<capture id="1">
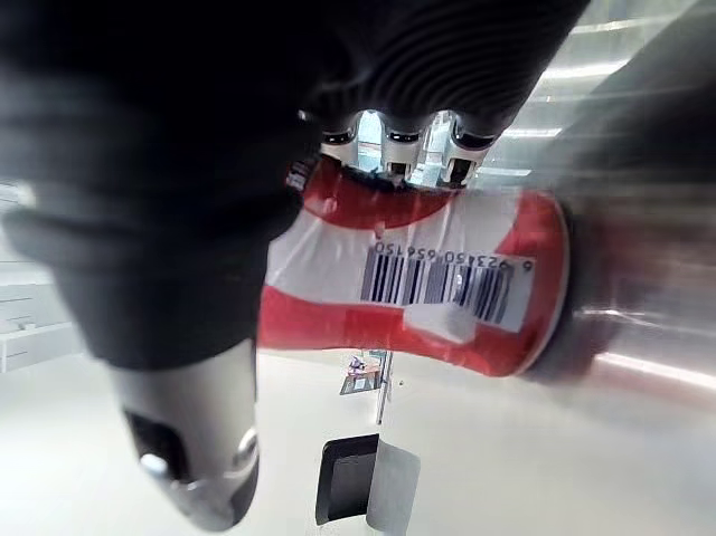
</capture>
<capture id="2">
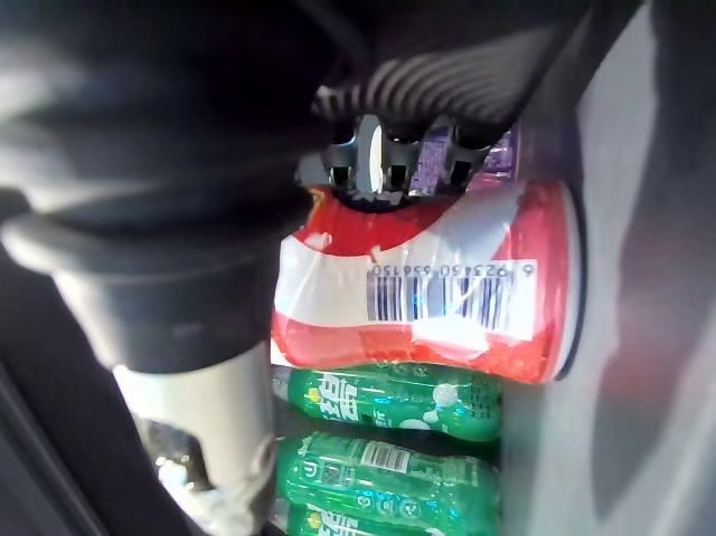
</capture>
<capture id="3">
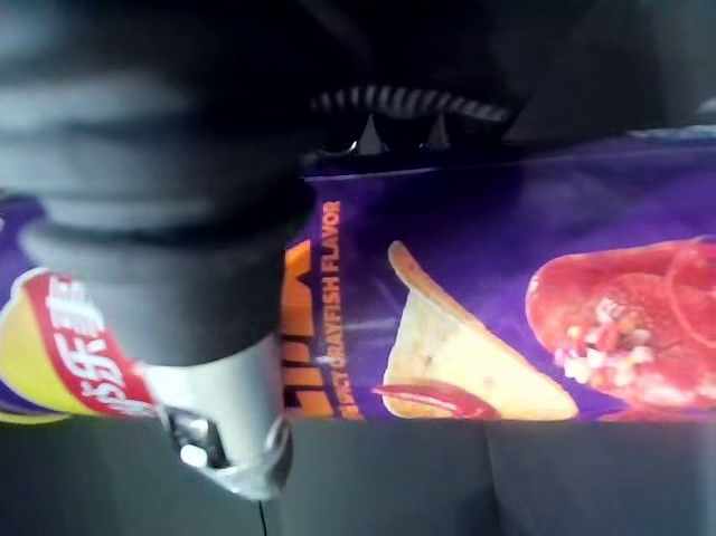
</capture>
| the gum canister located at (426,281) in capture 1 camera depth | 11.3 centimetres |
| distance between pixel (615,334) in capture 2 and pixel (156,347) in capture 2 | 10.6 centimetres |
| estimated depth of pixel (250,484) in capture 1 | 9.4 centimetres |
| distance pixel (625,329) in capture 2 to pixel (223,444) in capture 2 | 9.6 centimetres |
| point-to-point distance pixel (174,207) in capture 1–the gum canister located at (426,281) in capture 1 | 7.9 centimetres |
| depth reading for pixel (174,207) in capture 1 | 5.7 centimetres |
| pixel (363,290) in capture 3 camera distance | 7.0 centimetres |
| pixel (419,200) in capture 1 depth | 12.0 centimetres |
